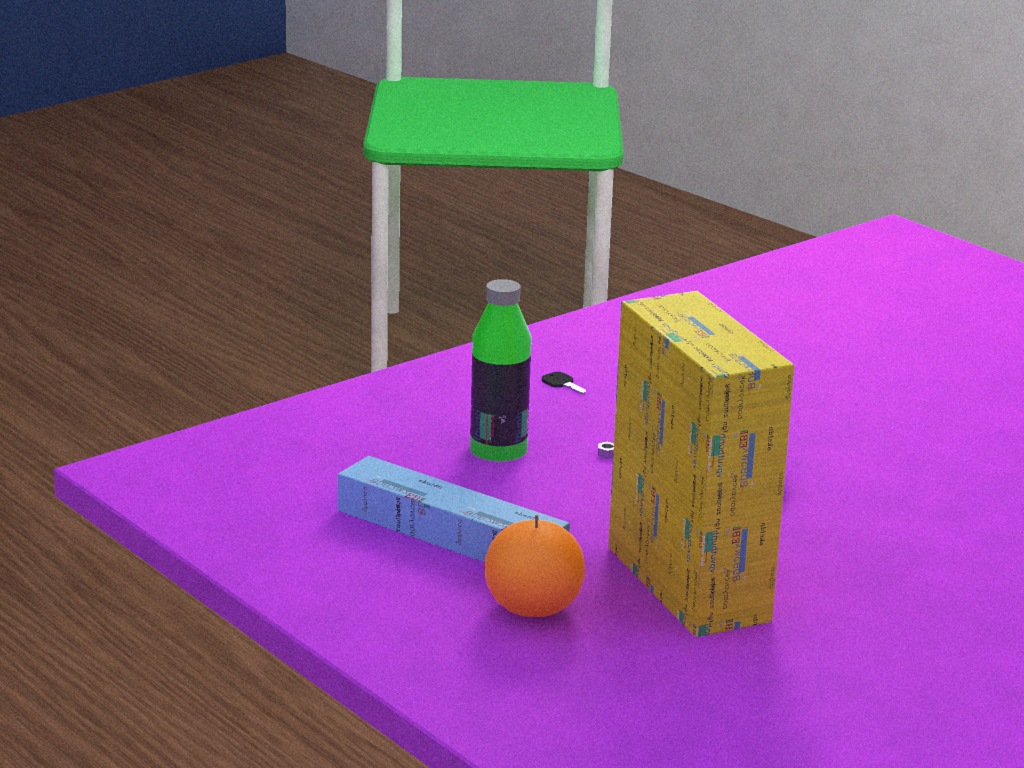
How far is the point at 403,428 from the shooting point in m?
2.12

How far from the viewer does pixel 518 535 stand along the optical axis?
1790 millimetres

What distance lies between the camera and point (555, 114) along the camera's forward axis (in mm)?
4046

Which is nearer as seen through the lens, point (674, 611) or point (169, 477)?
point (674, 611)

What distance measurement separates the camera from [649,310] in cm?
181.5

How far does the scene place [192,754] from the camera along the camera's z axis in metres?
3.01

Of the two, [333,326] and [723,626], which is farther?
[333,326]

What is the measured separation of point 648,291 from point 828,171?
7.860 ft

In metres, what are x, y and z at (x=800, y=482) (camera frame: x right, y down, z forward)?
(0.257, 0.088, 2.046)

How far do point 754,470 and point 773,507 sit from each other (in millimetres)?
40

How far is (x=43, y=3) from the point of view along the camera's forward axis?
212.18 inches

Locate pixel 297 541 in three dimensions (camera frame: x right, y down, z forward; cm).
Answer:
(-17.9, 13.2, 191.9)

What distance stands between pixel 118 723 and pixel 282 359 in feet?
3.99

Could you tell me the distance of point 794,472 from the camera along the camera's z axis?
2064 mm

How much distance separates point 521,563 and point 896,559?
34.6 centimetres

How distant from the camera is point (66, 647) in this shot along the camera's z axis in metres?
3.25
